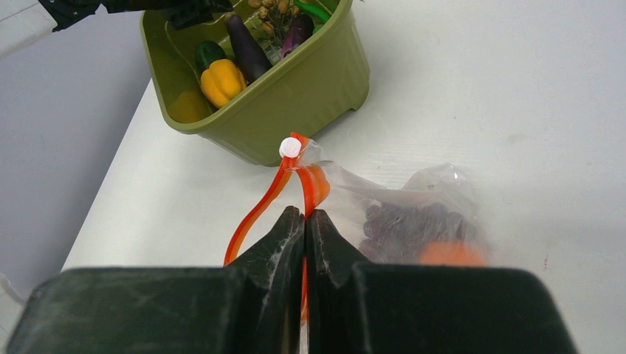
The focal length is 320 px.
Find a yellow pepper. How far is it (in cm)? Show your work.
Pixel: (222, 81)
Opposite edges: (205, 95), (237, 68)
Size in the image = √((237 - 205)² + (95 - 68)²) = 42 px
Physical size ≈ 6.8 cm
Depth = focal length × physical size / size in the image = 320 × 6.8 / 42 = 51.8 cm
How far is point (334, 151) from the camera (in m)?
0.468
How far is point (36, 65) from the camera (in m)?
0.627
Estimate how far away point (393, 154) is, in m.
0.426
